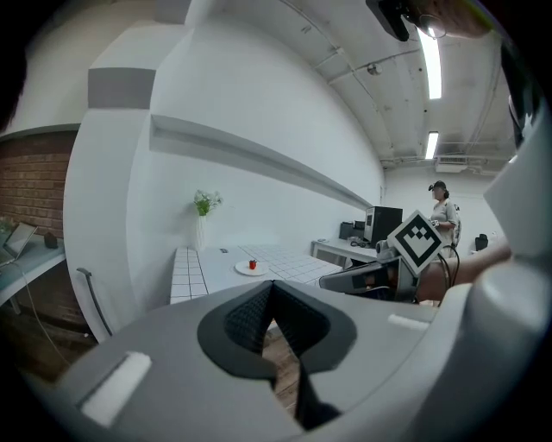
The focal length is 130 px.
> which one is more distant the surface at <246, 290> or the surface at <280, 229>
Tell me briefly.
The surface at <280, 229>, by depth.
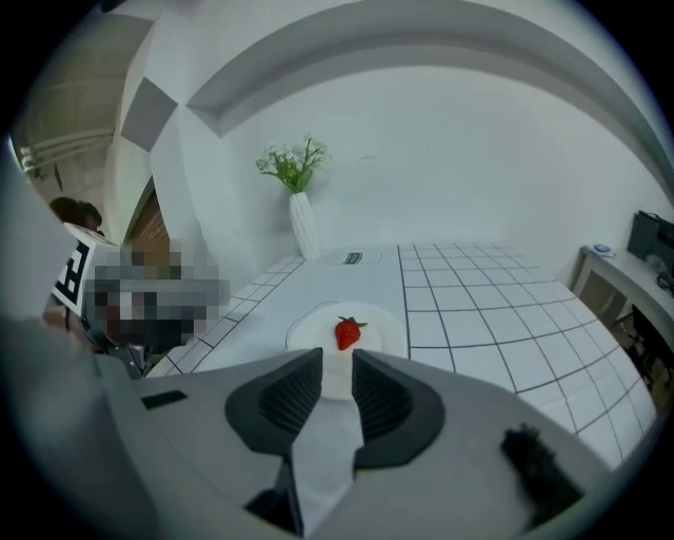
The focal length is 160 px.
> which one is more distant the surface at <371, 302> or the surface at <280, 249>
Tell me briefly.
The surface at <280, 249>, by depth.
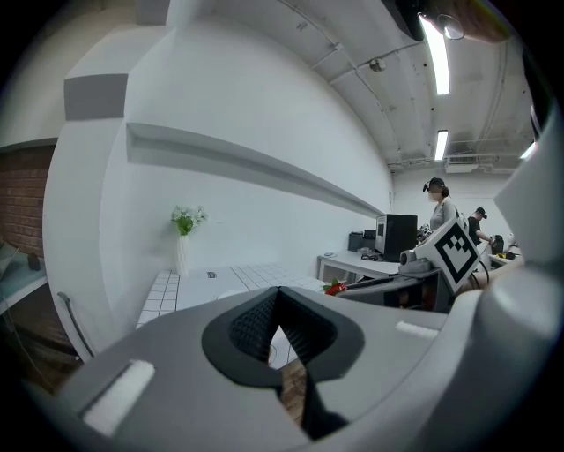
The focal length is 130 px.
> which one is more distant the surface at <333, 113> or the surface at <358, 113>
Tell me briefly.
The surface at <358, 113>, by depth.
